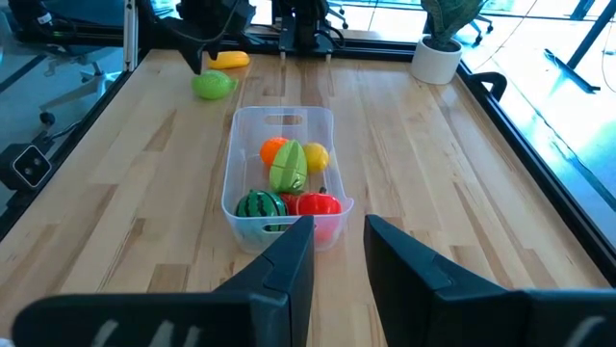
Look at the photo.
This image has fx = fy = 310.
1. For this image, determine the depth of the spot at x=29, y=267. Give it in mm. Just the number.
329
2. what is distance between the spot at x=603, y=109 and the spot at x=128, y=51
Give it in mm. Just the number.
2910
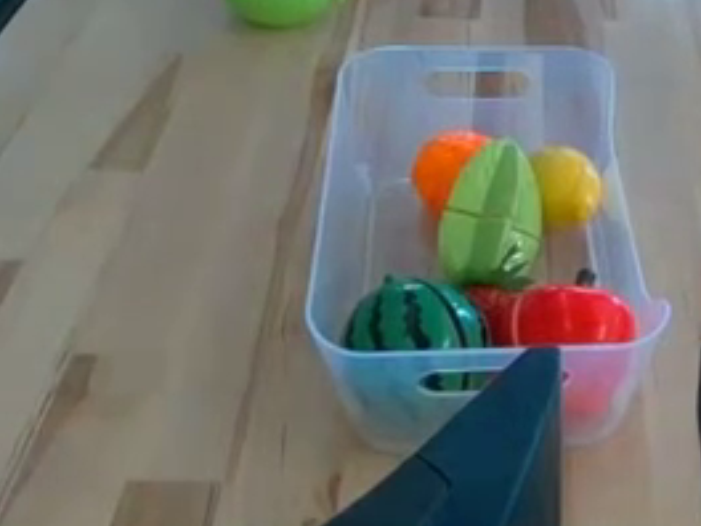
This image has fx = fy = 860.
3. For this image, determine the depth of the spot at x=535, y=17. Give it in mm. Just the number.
597
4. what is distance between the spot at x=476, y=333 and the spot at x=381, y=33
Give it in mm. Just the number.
312
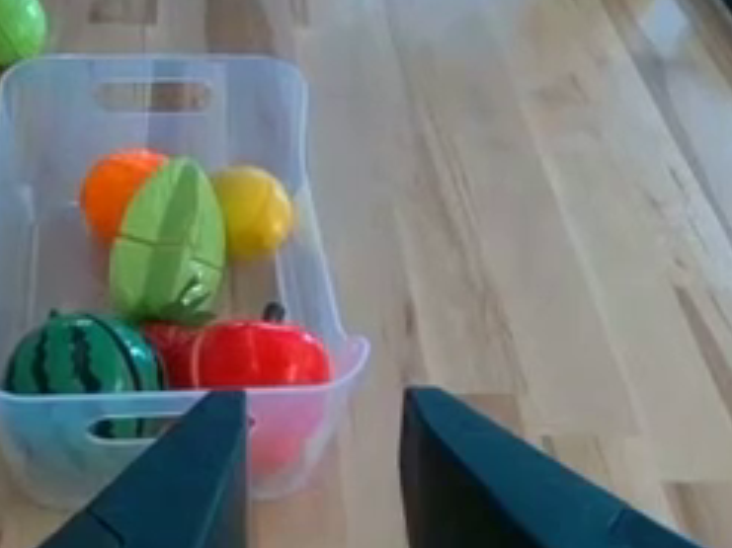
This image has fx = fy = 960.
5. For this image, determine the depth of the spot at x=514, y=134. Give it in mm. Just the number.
572
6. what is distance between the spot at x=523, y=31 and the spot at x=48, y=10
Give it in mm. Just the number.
309
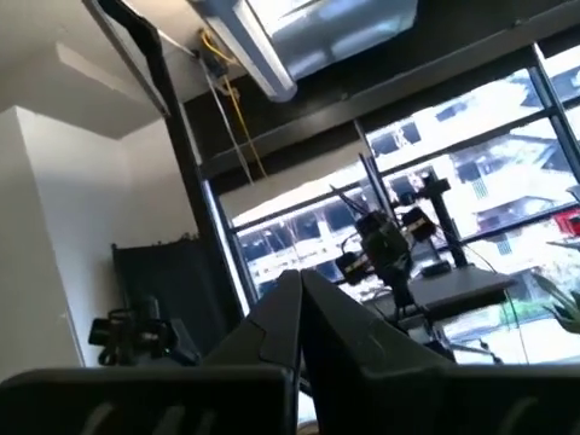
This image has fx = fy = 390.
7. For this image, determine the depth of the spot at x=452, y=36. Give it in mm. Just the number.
3708
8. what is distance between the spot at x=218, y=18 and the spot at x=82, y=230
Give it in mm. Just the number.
2316
